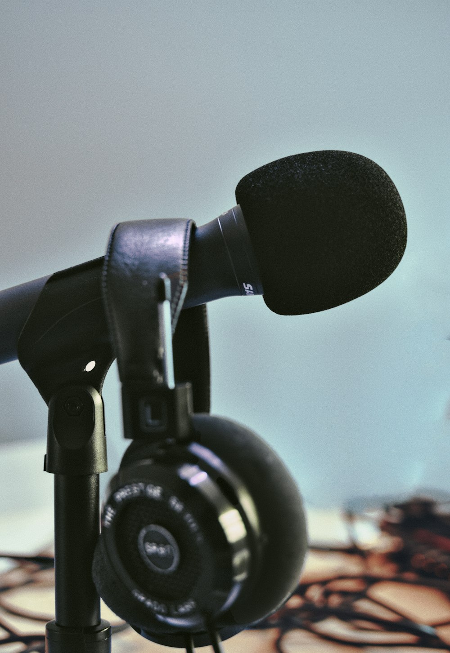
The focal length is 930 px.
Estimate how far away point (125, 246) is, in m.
0.366
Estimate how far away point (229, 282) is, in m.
0.407
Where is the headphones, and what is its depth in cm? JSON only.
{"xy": [187, 475], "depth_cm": 33.4}
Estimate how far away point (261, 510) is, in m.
0.341
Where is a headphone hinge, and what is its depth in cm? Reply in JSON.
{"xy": [156, 410], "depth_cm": 33.8}
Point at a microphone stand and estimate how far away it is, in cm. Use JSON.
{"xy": [79, 429], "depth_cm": 42.0}
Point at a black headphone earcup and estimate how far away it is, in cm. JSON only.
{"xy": [271, 524], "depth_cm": 34.2}
